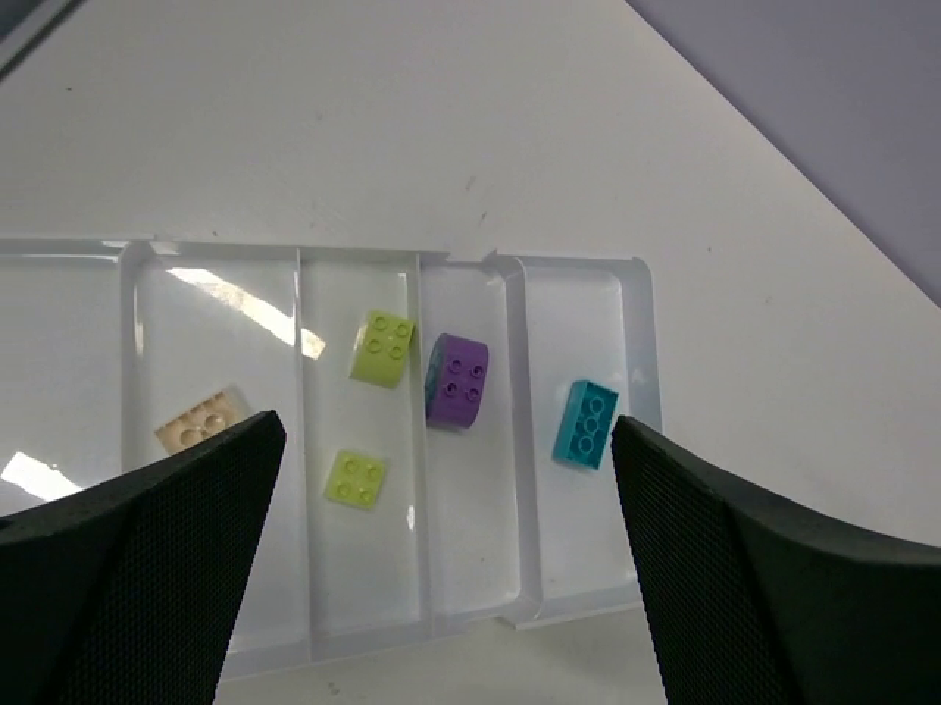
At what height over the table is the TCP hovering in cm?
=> Roughly 27.5 cm
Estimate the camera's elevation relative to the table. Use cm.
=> Roughly 41.9 cm
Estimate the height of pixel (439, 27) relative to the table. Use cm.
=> Roughly 0.0 cm
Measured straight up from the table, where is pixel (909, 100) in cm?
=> Roughly 11.6 cm
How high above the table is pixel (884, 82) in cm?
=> Roughly 11.2 cm
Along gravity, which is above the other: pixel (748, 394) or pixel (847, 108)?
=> Pixel (847, 108)
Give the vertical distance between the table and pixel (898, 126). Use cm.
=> Roughly 9.7 cm
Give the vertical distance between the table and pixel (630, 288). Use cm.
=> Roughly 1.5 cm
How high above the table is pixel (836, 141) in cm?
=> Roughly 4.9 cm
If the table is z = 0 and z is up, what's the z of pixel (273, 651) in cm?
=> Roughly 1.5 cm
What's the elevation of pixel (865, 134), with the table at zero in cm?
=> Roughly 7.2 cm
